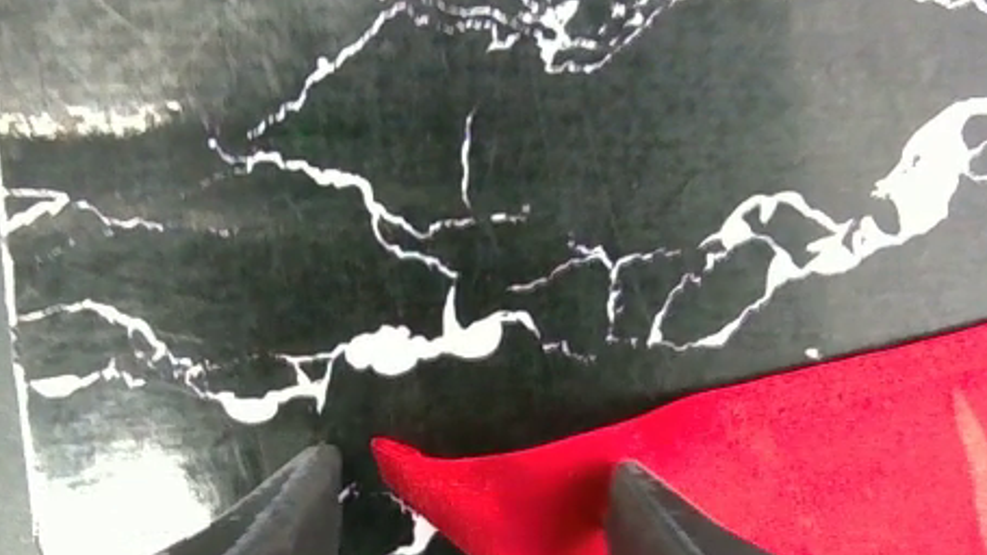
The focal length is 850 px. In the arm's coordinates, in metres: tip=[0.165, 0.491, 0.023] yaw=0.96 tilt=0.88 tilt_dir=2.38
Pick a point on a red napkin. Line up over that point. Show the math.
Red napkin: at (964, 478)
Where the gripper would land: (462, 477)
Offset right in the picture ≈ 0.106 m
Offset up in the picture ≈ -0.005 m
Picture right, in the arm's axes = (cos(yaw), sin(yaw)) = (cos(0.96), sin(0.96)) = (0.574, 0.819)
Picture up, in the arm's axes = (-sin(yaw), cos(yaw)) = (-0.819, 0.574)
Move = offset right × picture right + offset up × picture up = 0.106 × (0.574, 0.819) + (-0.005) × (-0.819, 0.574) = (0.065, 0.084) m
New position = tip + move = (0.165, 0.491) + (0.065, 0.084) = (0.230, 0.575) m
Length of the move = √(0.065² + 0.084²) = 0.106 m
Lined up before moving (within 0.02 m)? 0.106 ≥ 0.02, so no
